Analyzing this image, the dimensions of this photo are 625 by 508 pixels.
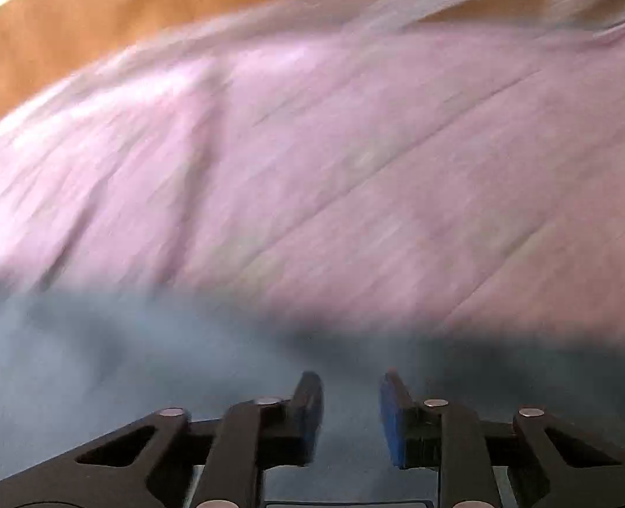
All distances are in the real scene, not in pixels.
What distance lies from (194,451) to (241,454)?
16 mm

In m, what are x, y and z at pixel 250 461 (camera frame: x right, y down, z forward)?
(-0.011, 0.036, 0.070)

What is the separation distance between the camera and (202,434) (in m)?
0.084

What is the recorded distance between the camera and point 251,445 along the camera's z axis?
0.075 metres

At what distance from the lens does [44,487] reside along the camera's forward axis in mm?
56

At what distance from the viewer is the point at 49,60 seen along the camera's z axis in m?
0.476

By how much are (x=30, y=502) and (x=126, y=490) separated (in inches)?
0.72

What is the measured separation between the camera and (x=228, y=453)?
0.238 ft

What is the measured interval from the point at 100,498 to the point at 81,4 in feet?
1.881

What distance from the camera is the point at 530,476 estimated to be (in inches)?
2.56

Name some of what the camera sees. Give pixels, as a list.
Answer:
- pink garment (371, 164)

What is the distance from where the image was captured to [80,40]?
460 millimetres

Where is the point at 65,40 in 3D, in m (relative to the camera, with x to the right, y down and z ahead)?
(-0.328, -0.291, 0.458)

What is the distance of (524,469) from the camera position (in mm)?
68
